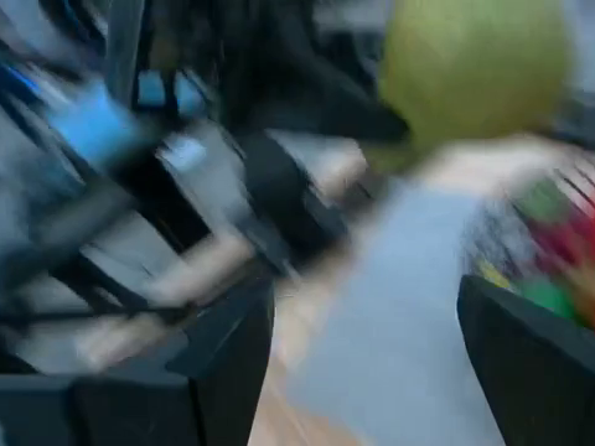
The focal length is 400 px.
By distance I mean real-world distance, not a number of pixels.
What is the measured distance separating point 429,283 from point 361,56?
329 mm

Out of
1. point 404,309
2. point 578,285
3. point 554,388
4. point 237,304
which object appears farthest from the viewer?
point 404,309

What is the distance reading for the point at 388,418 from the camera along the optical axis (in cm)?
39.1

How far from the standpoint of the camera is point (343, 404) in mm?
419

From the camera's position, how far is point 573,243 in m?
0.308

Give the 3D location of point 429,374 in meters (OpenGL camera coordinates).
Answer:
(0.137, -0.157, -0.407)

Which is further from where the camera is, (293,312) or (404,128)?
(293,312)

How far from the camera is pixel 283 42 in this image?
0.185 m

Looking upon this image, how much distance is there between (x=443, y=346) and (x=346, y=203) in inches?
11.32

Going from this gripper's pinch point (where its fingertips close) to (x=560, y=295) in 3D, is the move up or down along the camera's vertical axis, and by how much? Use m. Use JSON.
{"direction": "down", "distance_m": 0.035}

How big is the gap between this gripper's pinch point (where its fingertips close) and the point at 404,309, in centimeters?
39.3

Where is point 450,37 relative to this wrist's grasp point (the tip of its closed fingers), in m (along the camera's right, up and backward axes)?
(0.044, 0.094, -0.051)

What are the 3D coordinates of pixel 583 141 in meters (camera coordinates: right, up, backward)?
(0.407, 0.116, -0.542)

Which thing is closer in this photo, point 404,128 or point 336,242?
point 404,128

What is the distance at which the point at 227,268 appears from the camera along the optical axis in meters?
0.622

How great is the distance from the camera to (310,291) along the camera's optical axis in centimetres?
55.3

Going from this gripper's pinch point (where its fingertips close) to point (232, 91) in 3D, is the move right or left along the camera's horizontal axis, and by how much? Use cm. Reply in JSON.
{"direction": "left", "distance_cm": 4.9}

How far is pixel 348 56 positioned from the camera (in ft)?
0.776

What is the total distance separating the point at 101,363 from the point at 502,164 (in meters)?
0.660

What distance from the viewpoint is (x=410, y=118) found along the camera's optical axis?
0.180 meters

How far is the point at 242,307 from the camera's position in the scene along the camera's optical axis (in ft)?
0.279

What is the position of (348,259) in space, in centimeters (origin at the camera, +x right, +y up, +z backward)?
(7.4, -5.2, -56.8)

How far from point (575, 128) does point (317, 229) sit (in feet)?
1.328

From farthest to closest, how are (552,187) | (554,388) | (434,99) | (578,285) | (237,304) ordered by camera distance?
(552,187) > (578,285) > (434,99) > (237,304) > (554,388)

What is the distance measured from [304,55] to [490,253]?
29.8 cm

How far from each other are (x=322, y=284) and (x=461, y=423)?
247 millimetres

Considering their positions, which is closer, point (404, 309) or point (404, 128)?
point (404, 128)
